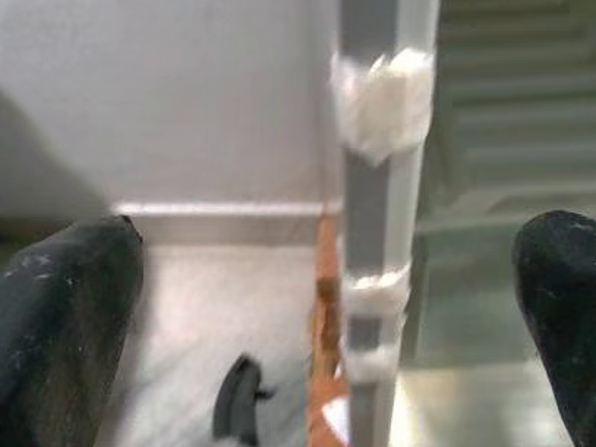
[request] What's nearer the camera in this picture, point (185,428) or point (544,258)?
[reply] point (544,258)
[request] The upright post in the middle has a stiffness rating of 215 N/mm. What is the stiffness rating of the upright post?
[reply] 215 N/mm
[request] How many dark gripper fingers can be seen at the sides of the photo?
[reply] Two
[request] Can you measure point (107,156) to the small black fragment at (237,397)? [inches]
[reply] 15.5 inches
[request] between the small black fragment at (237,397) and point (72,6) which is further from camera
[reply] the small black fragment at (237,397)
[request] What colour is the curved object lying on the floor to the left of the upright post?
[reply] Black
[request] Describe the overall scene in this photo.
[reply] Two dark gripper fingers reach in from the left and right edges of a blurry indoor view. Between them, an upright grey post wrapped with whitish material stands in front of a pale wall and floor. A small black curved object lies on the floor, and a slatted panel is visible on the right.
